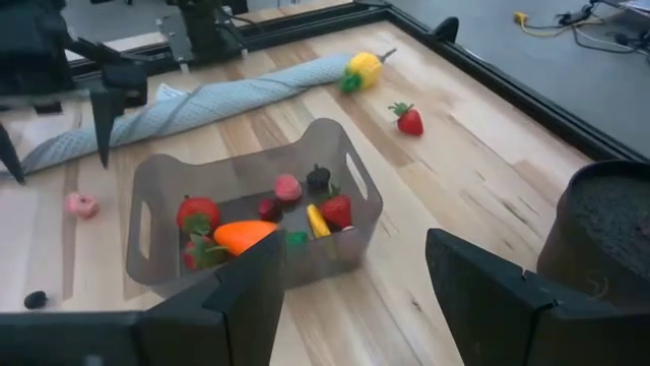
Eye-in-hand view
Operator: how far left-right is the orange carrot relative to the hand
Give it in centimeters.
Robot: 9.0 to the left
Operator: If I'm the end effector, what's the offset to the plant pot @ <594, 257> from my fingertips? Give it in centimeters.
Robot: 18.0 to the right / 7.4 down / 10.4 forward
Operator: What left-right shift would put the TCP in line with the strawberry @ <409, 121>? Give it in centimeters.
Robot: 9.6 to the right
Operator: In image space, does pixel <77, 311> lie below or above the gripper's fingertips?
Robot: below
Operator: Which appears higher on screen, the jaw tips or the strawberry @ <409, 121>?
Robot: the strawberry @ <409, 121>
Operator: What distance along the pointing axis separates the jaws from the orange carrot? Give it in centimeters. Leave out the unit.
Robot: 16.8
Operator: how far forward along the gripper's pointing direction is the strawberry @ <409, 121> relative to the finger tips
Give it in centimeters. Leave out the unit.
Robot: 33.0
